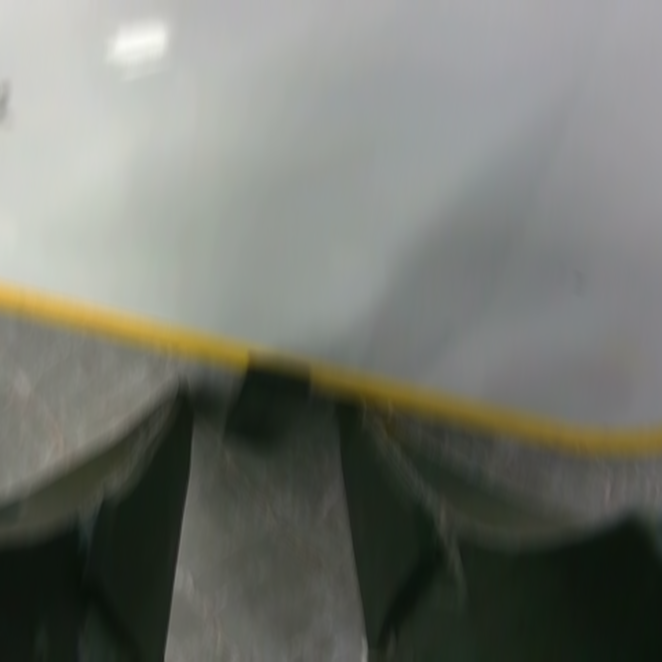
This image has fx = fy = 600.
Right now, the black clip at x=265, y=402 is 0.3 centimetres from the gripper tips.
